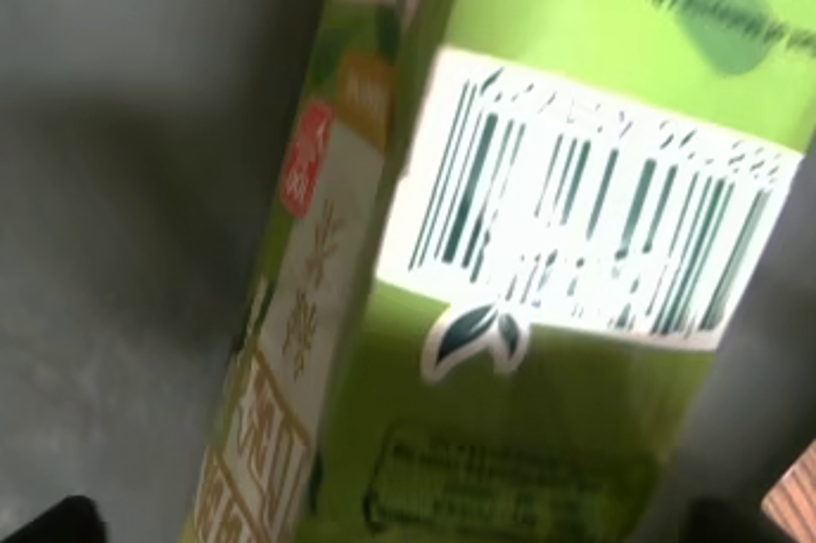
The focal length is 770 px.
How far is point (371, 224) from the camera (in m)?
0.064
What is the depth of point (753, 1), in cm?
6.1
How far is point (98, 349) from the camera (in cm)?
12.0
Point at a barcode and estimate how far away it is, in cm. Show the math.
Pixel: (589, 205)
Opposite edges: (554, 323), (621, 99)
Size in pixels = √((621 − 554)² + (323 − 99)²) = 234 px
True size ≈ 1.9 cm
Depth = focal length × true size ÷ size in pixels = 770 × 1.9 ÷ 234 = 6.3 cm
